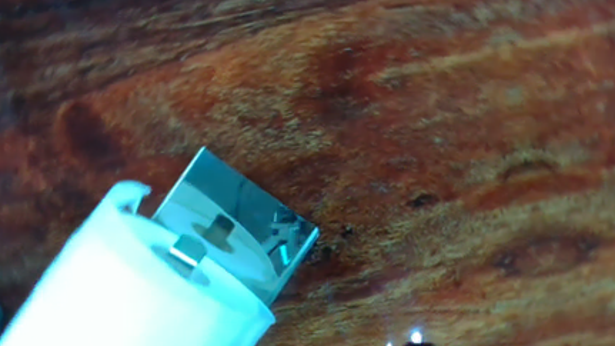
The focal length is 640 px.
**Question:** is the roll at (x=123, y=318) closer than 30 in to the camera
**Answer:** Yes

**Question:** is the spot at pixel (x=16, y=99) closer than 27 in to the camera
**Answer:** Yes

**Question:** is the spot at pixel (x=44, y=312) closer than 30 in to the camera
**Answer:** Yes

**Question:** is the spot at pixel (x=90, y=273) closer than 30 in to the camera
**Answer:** Yes

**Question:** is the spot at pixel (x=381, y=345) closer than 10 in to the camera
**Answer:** No

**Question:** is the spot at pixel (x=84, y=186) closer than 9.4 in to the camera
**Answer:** No

